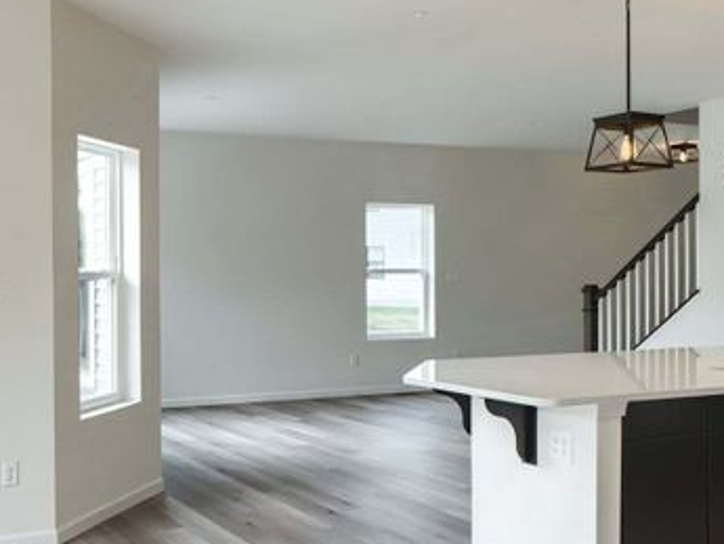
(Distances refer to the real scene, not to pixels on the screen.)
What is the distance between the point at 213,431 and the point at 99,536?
3722mm

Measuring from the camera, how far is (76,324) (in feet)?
17.6

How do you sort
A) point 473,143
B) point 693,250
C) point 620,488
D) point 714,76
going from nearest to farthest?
point 620,488 < point 714,76 < point 693,250 < point 473,143

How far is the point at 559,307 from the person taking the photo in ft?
42.6

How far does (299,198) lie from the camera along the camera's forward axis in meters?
11.1

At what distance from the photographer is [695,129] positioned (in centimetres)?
1097

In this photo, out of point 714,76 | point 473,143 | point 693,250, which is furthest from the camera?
point 473,143

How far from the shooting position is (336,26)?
20.5 ft

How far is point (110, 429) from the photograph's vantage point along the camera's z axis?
5776 millimetres

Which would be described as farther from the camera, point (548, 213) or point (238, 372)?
point (548, 213)

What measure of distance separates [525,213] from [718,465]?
858cm

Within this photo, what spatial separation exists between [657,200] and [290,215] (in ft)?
16.8

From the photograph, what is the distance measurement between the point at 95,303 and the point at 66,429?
3.83 feet

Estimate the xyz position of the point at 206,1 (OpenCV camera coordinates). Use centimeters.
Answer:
(-82, -140, 553)

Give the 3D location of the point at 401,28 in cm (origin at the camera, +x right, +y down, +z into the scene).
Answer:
(20, -140, 637)

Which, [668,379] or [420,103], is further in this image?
[420,103]

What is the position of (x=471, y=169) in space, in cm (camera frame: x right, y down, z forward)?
(119, -113, 1237)

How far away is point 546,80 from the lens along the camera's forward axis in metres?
8.22

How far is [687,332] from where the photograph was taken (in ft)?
31.7

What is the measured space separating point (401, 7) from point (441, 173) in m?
6.31

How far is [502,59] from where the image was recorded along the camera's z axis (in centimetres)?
739

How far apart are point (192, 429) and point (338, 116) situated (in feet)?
10.3
